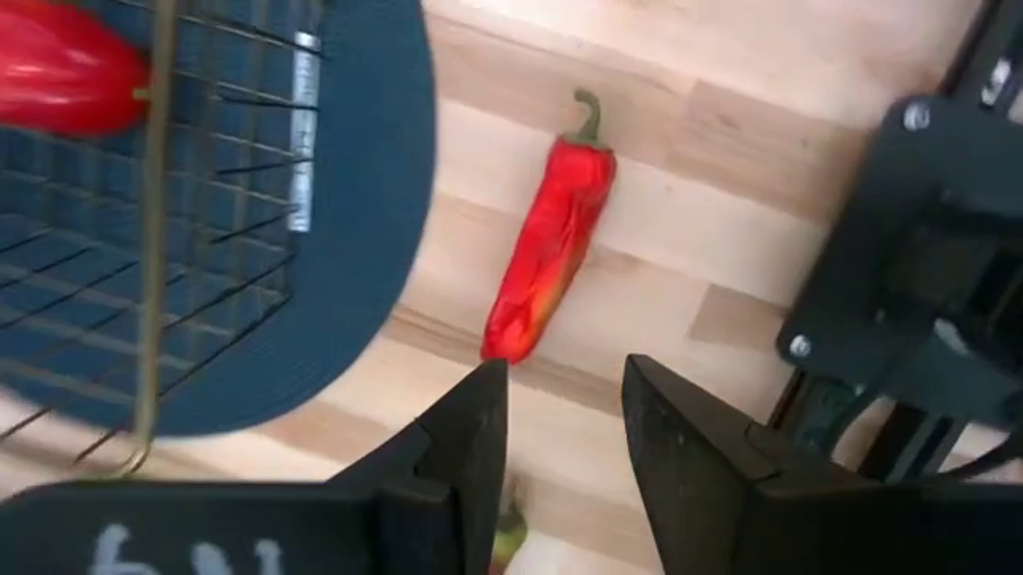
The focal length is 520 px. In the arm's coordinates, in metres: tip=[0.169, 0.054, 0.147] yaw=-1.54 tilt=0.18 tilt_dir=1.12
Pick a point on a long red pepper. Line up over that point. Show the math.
Long red pepper: at (550, 237)
Where the gripper would land: (590, 250)
Offset right in the image ≈ -0.018 m
Offset up in the image ≈ 0.009 m
Image right, in the arm's axes = (cos(yaw), sin(yaw)) = (cos(-1.54), sin(-1.54)) = (0.031, -1.000)
Image up, in the arm's axes = (-sin(yaw), cos(yaw)) = (1.000, 0.031)
Move = offset right × image right + offset up × image up = -0.018 × (0.031, -1.000) + 0.009 × (1.000, 0.031) = (0.008, 0.018) m
New position = tip + move = (0.169, 0.054) + (0.008, 0.018) = (0.177, 0.072) m
Length of the move = √(0.008² + 0.018²) = 0.01970 m
Lined up already (within 0.02 m)? 0.01970 < 0.02, so yes
